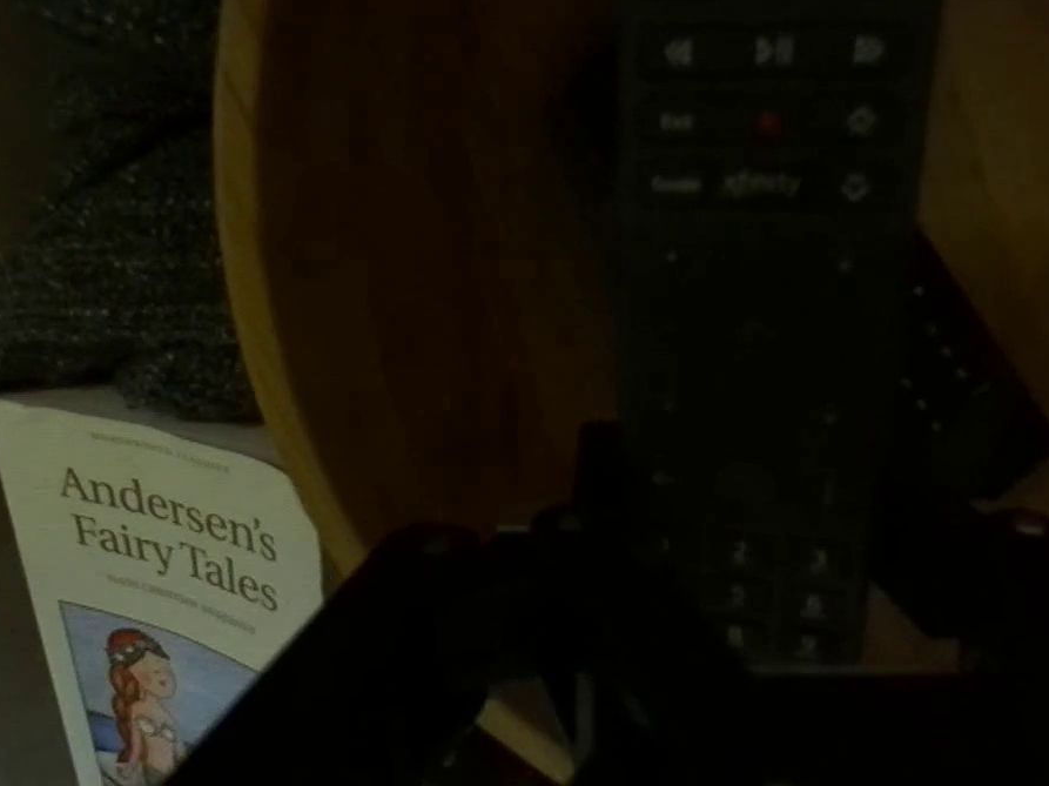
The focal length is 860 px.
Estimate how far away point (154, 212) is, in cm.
22.6
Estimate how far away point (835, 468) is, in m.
0.14
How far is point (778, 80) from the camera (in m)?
0.12
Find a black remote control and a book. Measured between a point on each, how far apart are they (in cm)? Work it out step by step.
Black remote control: at (775, 47), depth ≈ 11.7 cm
Book: at (159, 519), depth ≈ 25.5 cm
Difference in the image plane ≈ 17.5 cm
Depth difference = 25.5 − 11.7 = 13.8 cm
Distance = √(difference in the image plane² + depth difference²) = √(17.5² + 13.8²) = 22.3 cm
